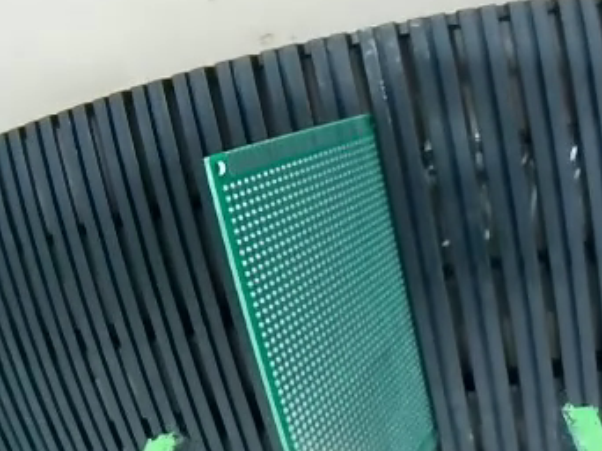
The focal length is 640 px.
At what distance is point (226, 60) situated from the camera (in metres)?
0.225

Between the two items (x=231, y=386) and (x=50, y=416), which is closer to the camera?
(x=231, y=386)

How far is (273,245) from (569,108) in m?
0.104

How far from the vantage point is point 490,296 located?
7.90 inches

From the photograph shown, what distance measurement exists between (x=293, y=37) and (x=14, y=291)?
0.482 ft

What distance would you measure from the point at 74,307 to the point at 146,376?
0.038m

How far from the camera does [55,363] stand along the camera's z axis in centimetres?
24.6

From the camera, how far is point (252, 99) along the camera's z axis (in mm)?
206

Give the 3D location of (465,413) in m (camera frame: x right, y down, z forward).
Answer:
(0.057, 0.066, 0.210)

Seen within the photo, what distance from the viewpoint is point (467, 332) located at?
0.674ft

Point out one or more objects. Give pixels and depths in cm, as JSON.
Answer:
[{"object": "BCB", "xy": [321, 335], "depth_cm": 16.9}]

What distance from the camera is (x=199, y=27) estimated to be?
0.225 meters

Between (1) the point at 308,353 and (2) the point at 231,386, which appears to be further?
(2) the point at 231,386

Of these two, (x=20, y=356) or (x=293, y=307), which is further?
(x=20, y=356)

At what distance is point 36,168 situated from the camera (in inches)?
8.95

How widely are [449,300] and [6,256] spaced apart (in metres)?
0.173

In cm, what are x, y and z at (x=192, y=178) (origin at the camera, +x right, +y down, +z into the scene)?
(-3.8, -1.6, 21.8)

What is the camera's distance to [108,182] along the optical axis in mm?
225
